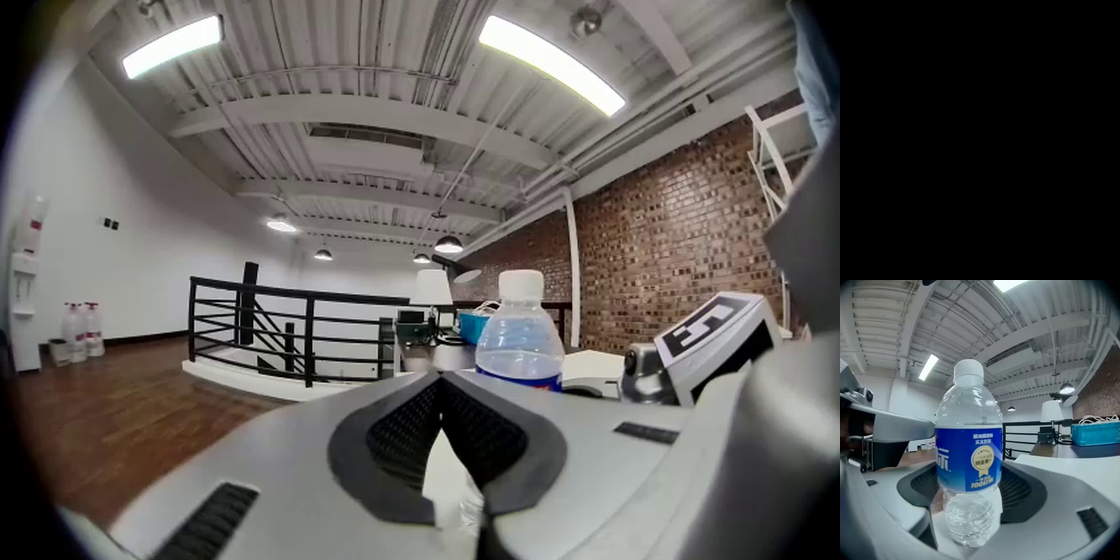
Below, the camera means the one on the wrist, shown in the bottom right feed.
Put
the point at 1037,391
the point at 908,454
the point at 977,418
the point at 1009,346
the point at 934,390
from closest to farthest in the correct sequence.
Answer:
the point at 977,418 → the point at 1009,346 → the point at 908,454 → the point at 934,390 → the point at 1037,391

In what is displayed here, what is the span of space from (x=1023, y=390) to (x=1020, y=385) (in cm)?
66.5

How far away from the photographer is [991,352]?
1687 millimetres

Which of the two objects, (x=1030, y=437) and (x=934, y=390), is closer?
(x=934, y=390)

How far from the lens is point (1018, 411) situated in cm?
513.7

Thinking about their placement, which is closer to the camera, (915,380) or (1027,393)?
(915,380)

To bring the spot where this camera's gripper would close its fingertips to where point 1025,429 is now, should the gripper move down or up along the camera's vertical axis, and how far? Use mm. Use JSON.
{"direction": "down", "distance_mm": 458}

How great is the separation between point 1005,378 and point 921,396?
3.454 metres

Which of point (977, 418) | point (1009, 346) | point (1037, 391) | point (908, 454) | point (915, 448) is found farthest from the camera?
point (1037, 391)

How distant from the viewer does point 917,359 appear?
167.2 centimetres

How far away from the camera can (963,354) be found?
6.106ft

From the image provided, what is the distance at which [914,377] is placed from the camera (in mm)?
2331

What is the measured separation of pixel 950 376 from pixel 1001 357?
78.68 inches

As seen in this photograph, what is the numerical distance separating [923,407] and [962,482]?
11.094ft

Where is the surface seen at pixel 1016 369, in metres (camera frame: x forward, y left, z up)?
(2.245, -1.150, 1.543)

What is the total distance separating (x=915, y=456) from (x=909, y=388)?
2.357 meters

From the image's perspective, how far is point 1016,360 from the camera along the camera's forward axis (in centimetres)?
179.8

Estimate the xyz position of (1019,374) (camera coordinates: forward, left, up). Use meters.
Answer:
(2.846, -1.562, 1.744)

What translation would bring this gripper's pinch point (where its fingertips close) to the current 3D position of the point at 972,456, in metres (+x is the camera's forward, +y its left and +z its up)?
(-0.050, -0.015, 0.027)

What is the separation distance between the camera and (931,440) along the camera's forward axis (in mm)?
2634

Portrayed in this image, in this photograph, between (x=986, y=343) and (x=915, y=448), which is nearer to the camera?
(x=986, y=343)

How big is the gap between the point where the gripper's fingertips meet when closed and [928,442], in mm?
3157

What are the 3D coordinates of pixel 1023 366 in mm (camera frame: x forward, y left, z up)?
(2083, -1335, 1557)

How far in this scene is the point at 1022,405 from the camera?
16.289 feet

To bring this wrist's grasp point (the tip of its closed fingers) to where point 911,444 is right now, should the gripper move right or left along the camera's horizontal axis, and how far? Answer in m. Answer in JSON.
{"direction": "left", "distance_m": 2.295}

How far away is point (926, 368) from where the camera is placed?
5.217 ft

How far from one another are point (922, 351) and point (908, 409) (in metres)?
1.947
